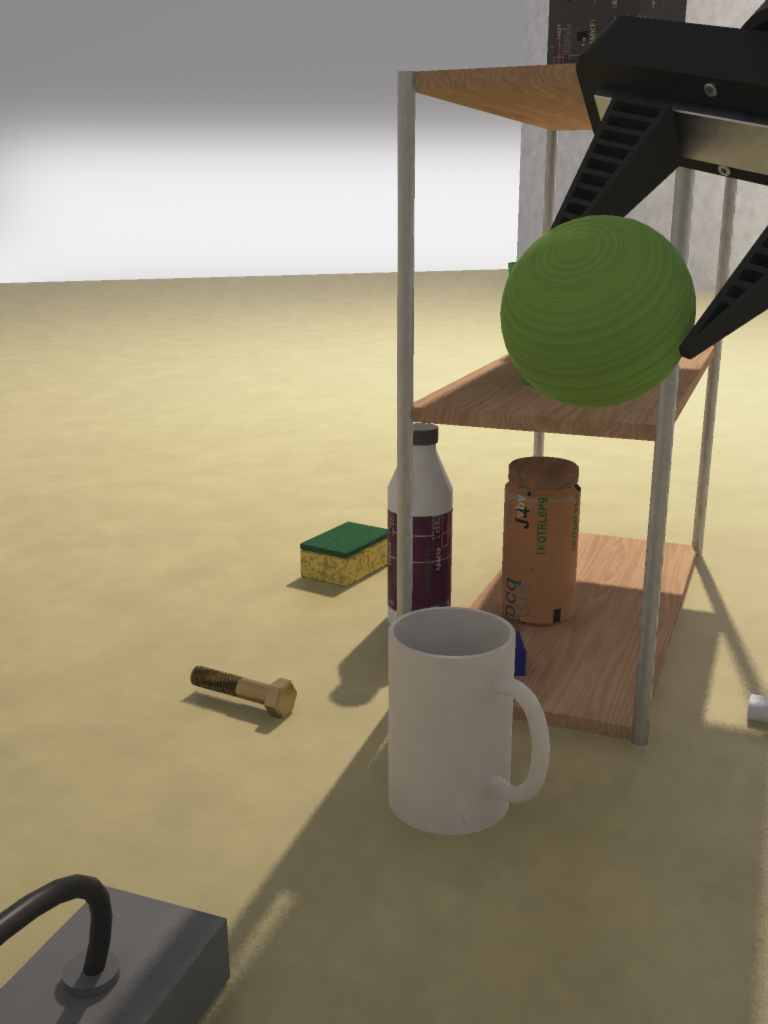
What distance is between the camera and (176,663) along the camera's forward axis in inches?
32.32

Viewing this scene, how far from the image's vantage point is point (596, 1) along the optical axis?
688 millimetres

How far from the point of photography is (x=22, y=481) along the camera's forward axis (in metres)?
1.359

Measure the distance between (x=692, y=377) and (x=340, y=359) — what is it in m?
1.660

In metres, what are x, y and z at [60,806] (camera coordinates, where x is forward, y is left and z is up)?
(0.627, 0.201, -0.183)

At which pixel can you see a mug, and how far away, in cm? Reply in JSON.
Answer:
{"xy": [457, 721], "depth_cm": 57.5}

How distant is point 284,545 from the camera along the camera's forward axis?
1103mm

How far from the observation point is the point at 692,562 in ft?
3.352

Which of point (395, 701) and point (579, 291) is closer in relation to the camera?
point (579, 291)

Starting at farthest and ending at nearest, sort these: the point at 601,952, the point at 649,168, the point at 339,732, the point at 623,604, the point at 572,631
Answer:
the point at 623,604 → the point at 572,631 → the point at 339,732 → the point at 601,952 → the point at 649,168

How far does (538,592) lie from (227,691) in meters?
0.273

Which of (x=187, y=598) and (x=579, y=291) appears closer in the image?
(x=579, y=291)

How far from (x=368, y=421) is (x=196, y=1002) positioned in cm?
132.7

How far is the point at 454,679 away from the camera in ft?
1.863

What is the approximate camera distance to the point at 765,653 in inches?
32.93

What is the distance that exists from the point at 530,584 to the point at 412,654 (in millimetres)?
296

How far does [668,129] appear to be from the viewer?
0.356 metres

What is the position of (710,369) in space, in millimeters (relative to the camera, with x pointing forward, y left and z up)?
(1009, -326, 142)

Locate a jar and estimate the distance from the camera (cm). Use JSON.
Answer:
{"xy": [540, 541], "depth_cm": 83.5}
